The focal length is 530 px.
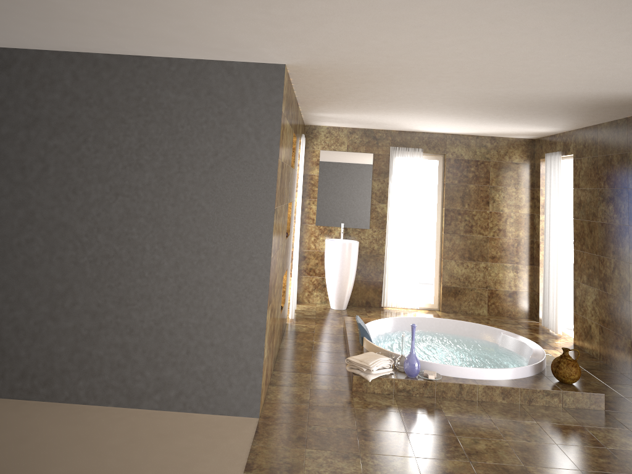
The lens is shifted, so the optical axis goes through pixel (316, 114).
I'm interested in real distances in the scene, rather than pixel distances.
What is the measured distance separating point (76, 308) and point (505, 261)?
576 cm

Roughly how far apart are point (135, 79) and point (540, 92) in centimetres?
325

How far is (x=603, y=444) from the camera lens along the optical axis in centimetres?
362

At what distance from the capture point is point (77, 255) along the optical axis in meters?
3.85

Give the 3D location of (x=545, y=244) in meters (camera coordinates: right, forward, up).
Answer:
(3.02, 7.02, -1.72)

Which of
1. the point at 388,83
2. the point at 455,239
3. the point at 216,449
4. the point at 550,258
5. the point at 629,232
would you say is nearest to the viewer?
the point at 216,449

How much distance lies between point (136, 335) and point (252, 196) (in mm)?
1259

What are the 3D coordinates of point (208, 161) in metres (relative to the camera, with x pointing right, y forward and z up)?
(-0.79, 3.93, -0.35)

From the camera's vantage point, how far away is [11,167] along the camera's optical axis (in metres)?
3.94

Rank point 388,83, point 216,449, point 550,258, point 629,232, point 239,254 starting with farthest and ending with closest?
point 550,258 > point 629,232 > point 388,83 > point 239,254 > point 216,449

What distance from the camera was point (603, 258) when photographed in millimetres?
5635

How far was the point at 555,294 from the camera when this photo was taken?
658 cm

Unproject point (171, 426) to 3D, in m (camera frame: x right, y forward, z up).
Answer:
(-0.94, 3.46, -2.03)

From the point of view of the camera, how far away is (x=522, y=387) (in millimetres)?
4267

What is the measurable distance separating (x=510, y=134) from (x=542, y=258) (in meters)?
1.73

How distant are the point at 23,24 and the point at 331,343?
4184mm

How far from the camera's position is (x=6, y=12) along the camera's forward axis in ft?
10.3

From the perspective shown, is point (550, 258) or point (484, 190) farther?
point (484, 190)

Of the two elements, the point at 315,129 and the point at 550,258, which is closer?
the point at 550,258

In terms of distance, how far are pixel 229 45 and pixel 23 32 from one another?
1389mm

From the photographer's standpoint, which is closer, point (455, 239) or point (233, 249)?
point (233, 249)

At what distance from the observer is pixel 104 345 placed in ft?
12.3

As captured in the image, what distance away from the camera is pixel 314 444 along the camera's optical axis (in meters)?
3.35
